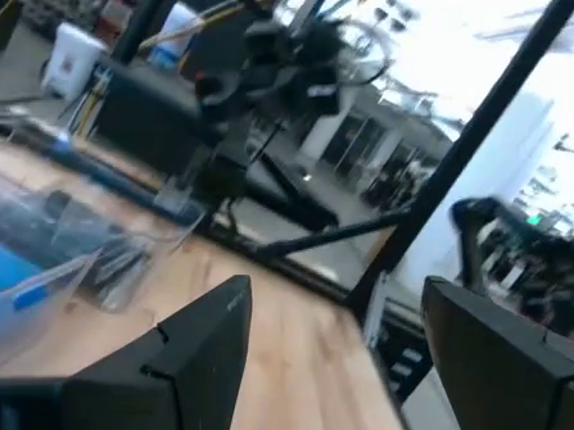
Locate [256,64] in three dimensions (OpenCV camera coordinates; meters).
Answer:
(-0.037, -0.183, 0.510)

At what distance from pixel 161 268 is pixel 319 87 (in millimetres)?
294

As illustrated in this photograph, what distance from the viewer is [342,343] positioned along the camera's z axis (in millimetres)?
606

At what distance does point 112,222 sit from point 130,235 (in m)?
0.028

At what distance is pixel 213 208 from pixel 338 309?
0.896 ft

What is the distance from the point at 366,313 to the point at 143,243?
1.273 feet

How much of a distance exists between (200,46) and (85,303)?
0.872m

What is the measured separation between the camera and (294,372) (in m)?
0.484

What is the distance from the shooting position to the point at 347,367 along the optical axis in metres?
0.555

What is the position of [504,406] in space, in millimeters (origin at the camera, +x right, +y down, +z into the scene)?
(38, 33, 70)

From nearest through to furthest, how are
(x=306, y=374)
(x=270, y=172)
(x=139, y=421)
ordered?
1. (x=139, y=421)
2. (x=306, y=374)
3. (x=270, y=172)

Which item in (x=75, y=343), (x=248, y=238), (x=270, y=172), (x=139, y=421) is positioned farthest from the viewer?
(x=270, y=172)

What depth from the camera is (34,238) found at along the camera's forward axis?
0.434 metres

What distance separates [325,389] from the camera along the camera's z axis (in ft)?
1.596

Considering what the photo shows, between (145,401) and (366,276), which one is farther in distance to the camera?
(366,276)

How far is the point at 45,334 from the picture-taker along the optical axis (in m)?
0.346

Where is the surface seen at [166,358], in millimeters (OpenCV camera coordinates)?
(-18, 22, 63)

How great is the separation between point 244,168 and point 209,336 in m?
0.663

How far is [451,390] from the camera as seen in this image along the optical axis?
8.8 centimetres

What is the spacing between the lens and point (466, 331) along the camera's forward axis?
8.1cm

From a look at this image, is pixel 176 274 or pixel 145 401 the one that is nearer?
pixel 145 401

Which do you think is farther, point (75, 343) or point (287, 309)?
point (287, 309)

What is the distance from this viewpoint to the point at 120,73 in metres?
0.874
